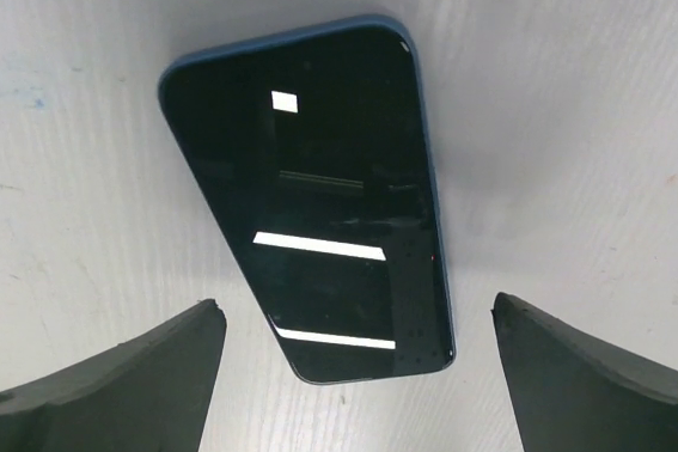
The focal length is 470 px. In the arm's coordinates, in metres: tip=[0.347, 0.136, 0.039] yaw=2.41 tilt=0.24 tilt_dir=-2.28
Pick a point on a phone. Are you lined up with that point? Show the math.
Phone: at (307, 195)
Spot straight below the gripper: (359, 264)
Gap right in the image ≈ -0.016 m
Gap up in the image ≈ 0.028 m
Image right, in the arm's axes = (cos(yaw), sin(yaw)) = (cos(2.41), sin(2.41)) = (-0.744, 0.668)
Image up, in the arm's axes = (-sin(yaw), cos(yaw)) = (-0.668, -0.744)
Move = gap right × image right + gap up × image up = -0.016 × (-0.744, 0.668) + 0.028 × (-0.668, -0.744) = (-0.007, -0.032) m
New position = tip + move = (0.347, 0.136) + (-0.007, -0.032) = (0.340, 0.104) m
Length of the move = √((-0.007)² + (-0.032)²) = 0.033 m
Lined up (within 0.02 m)? 0.033 ≥ 0.02, so no
